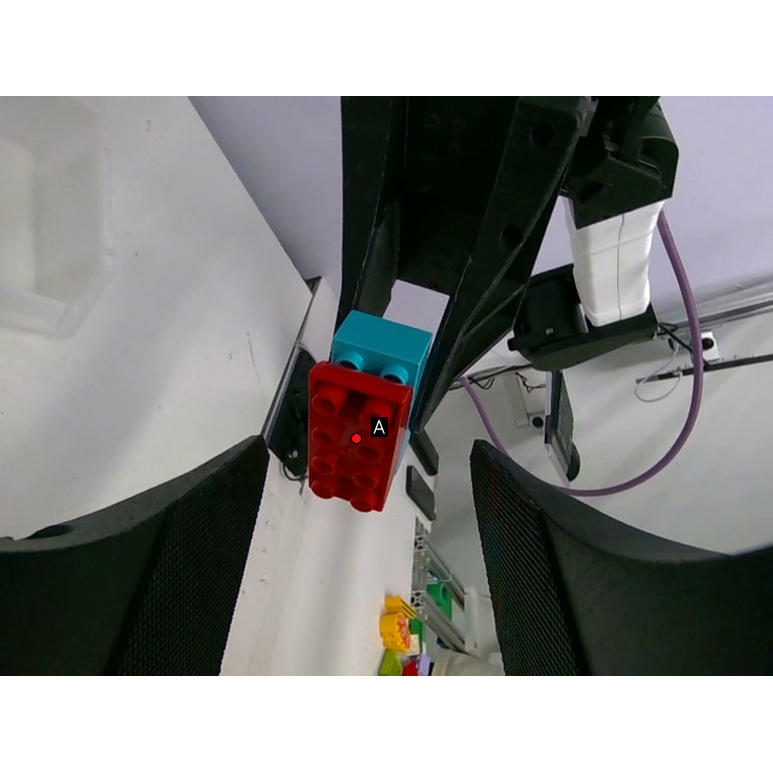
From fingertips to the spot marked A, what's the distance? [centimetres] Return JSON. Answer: {"value_cm": 1.1}
